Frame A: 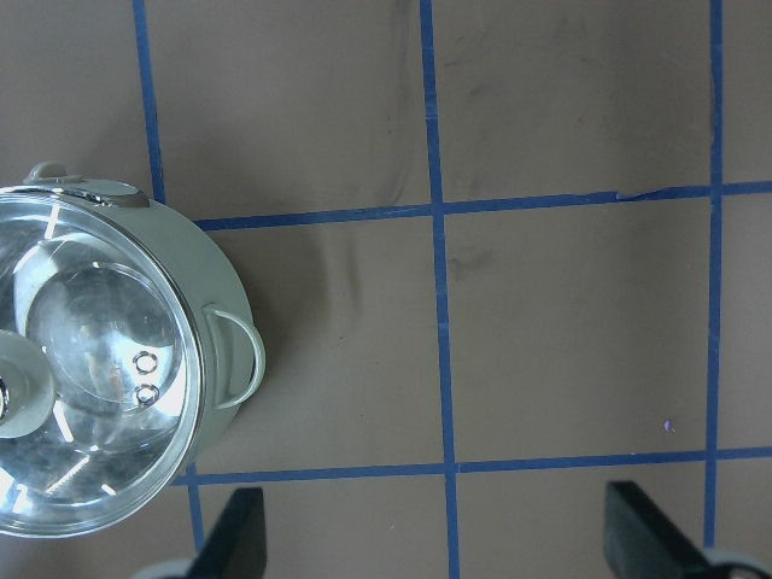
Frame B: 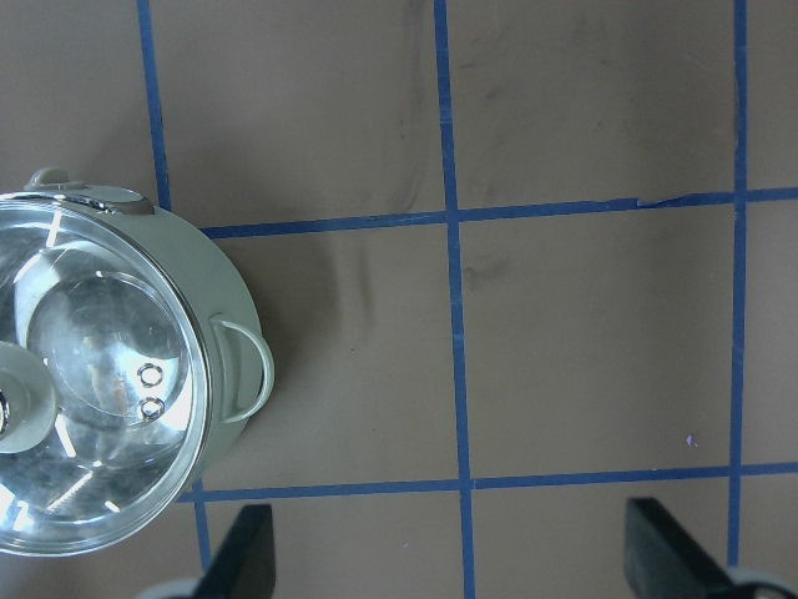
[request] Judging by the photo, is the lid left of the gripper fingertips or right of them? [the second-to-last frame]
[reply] Left
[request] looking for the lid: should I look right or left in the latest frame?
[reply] Left
